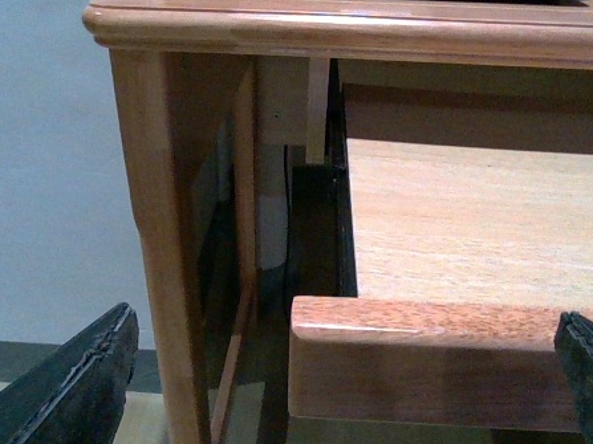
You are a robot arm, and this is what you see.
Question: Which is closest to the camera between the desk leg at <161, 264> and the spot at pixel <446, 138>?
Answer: spot at pixel <446, 138>

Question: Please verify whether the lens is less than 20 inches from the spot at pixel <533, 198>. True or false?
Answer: true

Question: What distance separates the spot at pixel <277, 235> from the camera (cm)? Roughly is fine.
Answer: 101

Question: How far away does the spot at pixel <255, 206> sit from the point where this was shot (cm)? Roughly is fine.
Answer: 94

